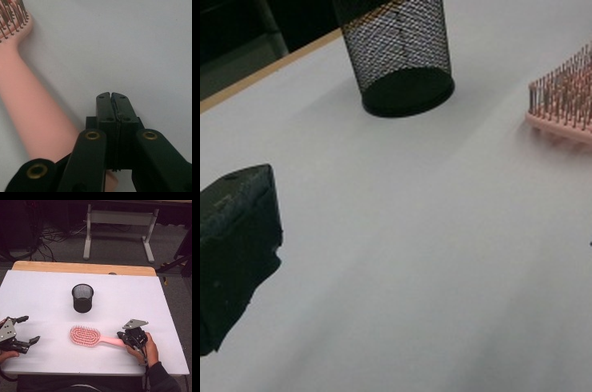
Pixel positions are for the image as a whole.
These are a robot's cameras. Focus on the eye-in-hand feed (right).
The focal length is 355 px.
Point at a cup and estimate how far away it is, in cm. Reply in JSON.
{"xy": [396, 49], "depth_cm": 25.6}
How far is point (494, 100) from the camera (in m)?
0.280
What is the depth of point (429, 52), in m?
0.265
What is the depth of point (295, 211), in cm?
22.3
